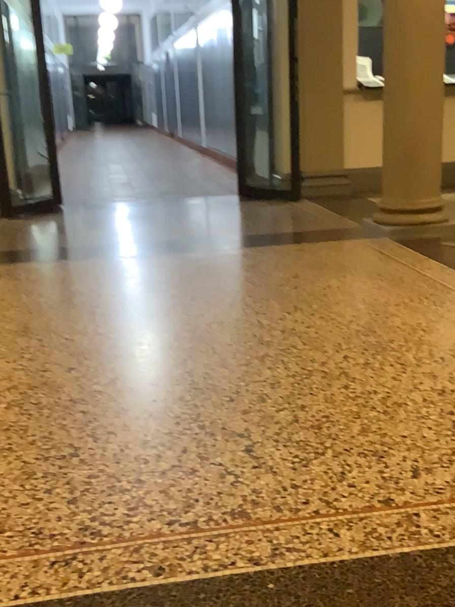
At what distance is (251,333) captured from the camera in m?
3.37

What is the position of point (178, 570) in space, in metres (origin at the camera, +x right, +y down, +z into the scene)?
(-0.10, 0.56, 1.68)

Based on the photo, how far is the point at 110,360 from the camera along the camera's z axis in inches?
123

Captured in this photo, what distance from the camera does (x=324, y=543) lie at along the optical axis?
5.78ft

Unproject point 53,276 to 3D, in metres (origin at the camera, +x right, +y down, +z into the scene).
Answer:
(-0.99, -0.15, 4.63)

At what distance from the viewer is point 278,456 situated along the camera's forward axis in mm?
2209

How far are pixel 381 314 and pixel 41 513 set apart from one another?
203 cm

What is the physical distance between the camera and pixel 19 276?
4.67 meters

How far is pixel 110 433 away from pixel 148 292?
1.81 m

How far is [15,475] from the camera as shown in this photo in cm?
216

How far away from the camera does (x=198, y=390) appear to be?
275cm

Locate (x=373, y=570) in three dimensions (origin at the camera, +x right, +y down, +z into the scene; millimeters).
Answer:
(301, 549, 1647)

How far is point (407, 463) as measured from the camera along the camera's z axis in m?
2.12

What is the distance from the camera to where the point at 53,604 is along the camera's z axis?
1581 millimetres
